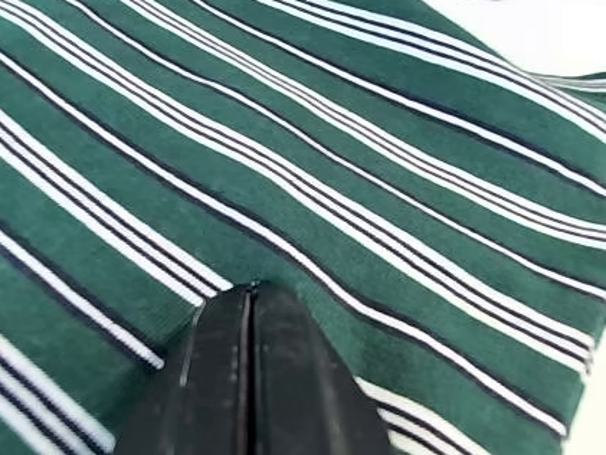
Prompt: distance from camera to point 292,298?
A. 0.179 metres B. 0.085 metres C. 0.381 metres D. 0.808 metres
Response: B.

Prompt: Checking: how far is point 62,153 from my camera right now?
A. 0.035 metres B. 0.209 metres C. 0.116 metres D. 0.064 metres
Response: C.

Prompt: Check: the fabric near 28,154 nearer than 0.19 metres to camera?
A. Yes B. No
Response: A.

Prompt: Find the depth of point 402,255.
A. 0.393 metres B. 0.113 metres C. 0.210 metres
Response: B.

